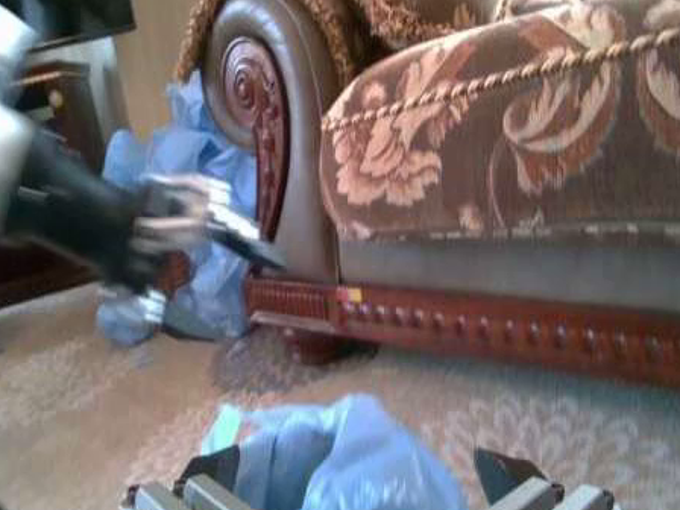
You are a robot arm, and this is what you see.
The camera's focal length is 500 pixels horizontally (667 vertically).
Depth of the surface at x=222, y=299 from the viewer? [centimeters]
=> 127.0 centimeters
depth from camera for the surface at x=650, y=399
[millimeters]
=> 801 millimeters
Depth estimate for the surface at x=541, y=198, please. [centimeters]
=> 65.0 centimeters
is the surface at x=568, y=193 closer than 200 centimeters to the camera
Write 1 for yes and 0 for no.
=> 1
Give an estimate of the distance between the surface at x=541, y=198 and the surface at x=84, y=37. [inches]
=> 81.8 inches
